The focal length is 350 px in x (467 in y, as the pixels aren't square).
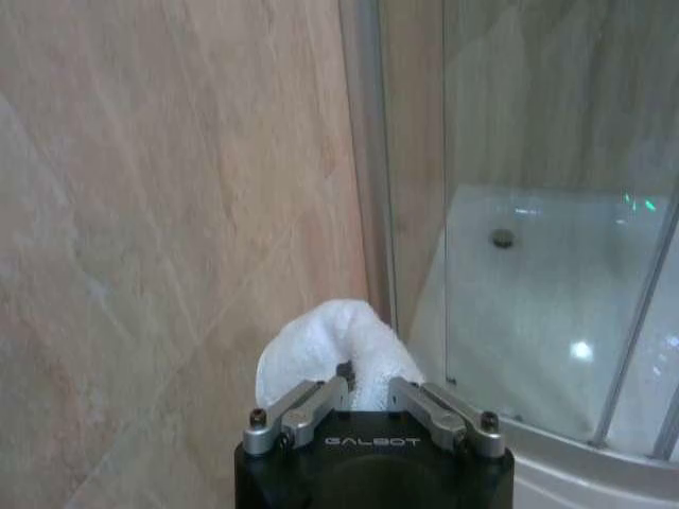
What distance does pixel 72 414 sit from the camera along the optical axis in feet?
0.705

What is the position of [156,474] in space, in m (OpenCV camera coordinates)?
(-0.150, 0.131, 0.275)

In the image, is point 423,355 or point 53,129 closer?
point 53,129

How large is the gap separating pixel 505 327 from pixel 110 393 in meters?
0.558

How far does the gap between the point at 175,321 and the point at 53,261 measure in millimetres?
92

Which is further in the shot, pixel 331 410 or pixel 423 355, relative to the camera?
pixel 423 355

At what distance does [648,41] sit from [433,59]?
0.225 m

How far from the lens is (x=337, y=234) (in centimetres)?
51.9

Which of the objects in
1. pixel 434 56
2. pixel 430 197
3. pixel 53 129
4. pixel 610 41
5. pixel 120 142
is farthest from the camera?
pixel 430 197

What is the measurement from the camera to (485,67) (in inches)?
17.24

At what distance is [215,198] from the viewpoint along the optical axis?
30.0 cm

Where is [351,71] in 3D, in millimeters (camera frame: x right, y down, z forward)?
(12, -196, 486)

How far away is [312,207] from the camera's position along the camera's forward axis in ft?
1.454

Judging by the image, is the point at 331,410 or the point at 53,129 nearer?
the point at 331,410

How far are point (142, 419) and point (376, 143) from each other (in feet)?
1.320

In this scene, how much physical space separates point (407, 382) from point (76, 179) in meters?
0.208

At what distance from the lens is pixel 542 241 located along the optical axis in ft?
1.621

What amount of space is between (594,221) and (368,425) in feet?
1.504

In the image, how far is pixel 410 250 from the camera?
60.8cm

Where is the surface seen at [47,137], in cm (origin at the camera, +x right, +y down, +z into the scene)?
(-16.2, -4.9, 18.9)

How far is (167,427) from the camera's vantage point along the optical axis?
279 millimetres

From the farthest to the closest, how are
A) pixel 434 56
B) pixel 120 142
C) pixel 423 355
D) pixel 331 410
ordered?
pixel 423 355, pixel 434 56, pixel 120 142, pixel 331 410

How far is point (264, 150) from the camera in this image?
1.144 feet
